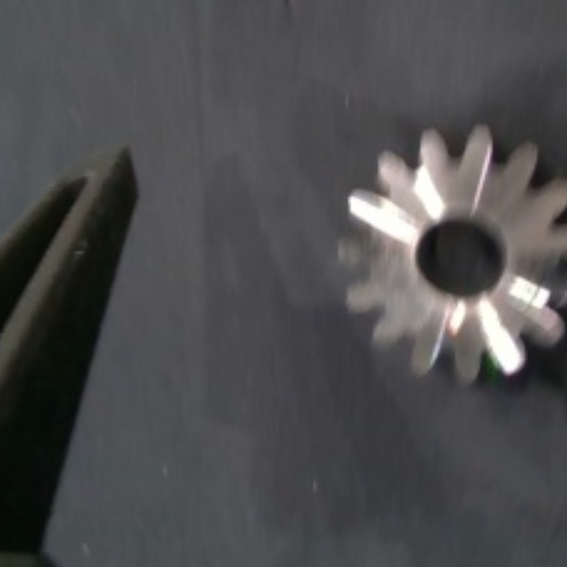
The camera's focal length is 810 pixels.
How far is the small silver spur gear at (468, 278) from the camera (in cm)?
13.8
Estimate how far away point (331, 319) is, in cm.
16.6
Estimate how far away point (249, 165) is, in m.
0.165
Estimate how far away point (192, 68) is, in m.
0.165
